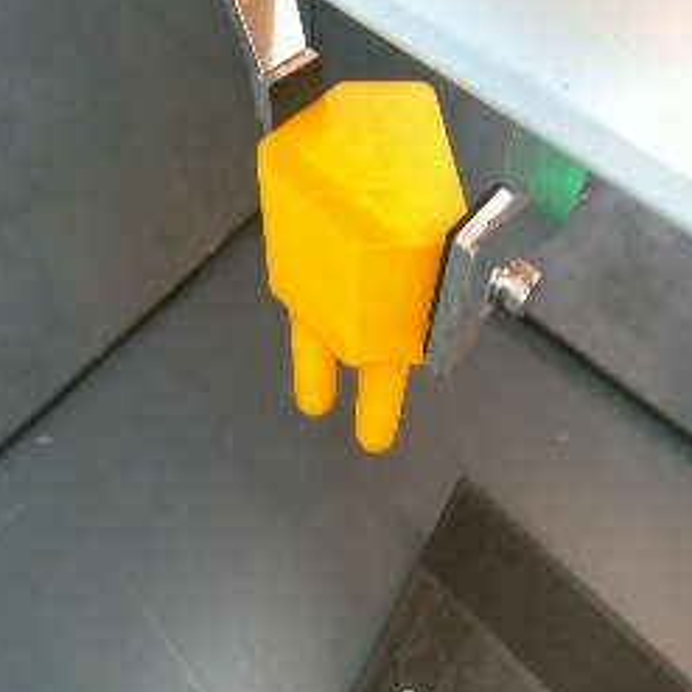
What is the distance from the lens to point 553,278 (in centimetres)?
29.0

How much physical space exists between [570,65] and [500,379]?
0.767ft

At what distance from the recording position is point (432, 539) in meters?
0.220

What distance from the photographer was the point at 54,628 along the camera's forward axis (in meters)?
0.207

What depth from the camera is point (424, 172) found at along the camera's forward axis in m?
0.140

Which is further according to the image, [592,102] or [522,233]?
[522,233]

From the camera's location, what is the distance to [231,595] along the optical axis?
21.8 centimetres

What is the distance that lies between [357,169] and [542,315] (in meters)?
0.200

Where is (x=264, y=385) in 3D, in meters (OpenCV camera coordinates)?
(-0.051, 0.018, 0.275)

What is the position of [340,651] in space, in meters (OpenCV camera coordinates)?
(-0.003, 0.110, 0.209)

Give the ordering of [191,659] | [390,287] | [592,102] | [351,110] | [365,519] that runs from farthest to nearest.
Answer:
[365,519]
[191,659]
[351,110]
[390,287]
[592,102]

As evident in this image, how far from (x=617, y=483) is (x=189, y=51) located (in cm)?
34.4

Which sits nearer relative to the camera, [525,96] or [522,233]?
[525,96]

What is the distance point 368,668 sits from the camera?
20.0 cm

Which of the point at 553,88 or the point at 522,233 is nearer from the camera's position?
the point at 553,88

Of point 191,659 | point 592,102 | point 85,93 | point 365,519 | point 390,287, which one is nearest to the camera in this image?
point 592,102

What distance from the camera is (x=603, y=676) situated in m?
0.190

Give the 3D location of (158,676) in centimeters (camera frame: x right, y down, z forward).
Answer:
(-8.8, 11.6, 20.1)

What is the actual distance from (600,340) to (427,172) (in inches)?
7.79

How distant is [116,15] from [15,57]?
0.062 metres

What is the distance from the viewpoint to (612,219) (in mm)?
276

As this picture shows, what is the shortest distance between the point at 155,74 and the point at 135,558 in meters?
0.228

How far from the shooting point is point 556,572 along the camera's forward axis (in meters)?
0.195
